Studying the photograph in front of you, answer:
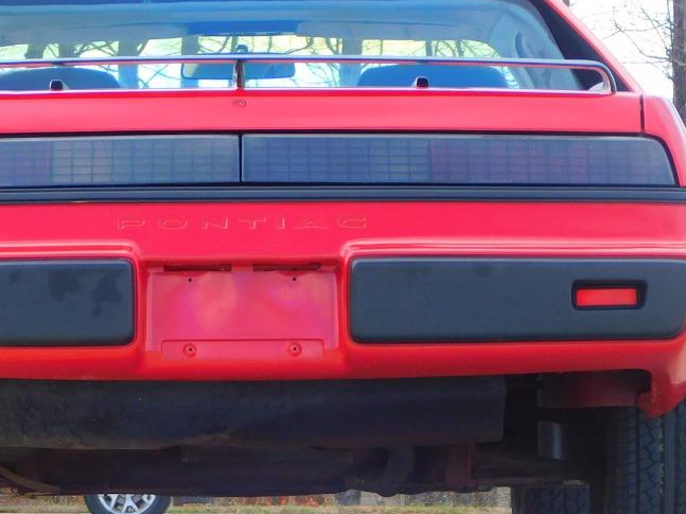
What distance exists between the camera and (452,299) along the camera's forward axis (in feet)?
11.1

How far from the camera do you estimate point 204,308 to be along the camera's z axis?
3.40m

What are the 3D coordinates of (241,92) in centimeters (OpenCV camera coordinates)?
(-22, -36, 355)

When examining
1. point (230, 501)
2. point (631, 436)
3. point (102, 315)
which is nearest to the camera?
point (102, 315)

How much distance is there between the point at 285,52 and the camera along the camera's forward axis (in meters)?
4.13

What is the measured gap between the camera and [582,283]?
344cm

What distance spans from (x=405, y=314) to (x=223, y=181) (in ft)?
1.55

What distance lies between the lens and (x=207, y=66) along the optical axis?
4.47 meters

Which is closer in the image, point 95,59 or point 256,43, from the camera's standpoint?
point 95,59

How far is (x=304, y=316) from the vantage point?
340cm

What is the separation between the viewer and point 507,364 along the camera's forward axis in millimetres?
3512

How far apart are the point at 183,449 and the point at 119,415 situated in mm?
588

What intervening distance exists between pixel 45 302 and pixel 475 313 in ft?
2.91

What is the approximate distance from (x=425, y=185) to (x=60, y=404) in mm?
971

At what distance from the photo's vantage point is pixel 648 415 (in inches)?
155

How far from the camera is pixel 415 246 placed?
339 centimetres

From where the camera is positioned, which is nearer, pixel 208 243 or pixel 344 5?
pixel 208 243

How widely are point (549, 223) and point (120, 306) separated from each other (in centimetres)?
91

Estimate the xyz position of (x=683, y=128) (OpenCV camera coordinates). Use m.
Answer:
(0.76, -0.29, 3.73)

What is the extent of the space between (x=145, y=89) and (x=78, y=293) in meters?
0.52

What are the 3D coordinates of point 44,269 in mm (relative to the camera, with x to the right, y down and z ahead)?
(-617, 26, 3350)

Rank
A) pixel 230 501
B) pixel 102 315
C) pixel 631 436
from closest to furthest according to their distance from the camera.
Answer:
1. pixel 102 315
2. pixel 631 436
3. pixel 230 501

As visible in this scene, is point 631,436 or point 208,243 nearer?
point 208,243
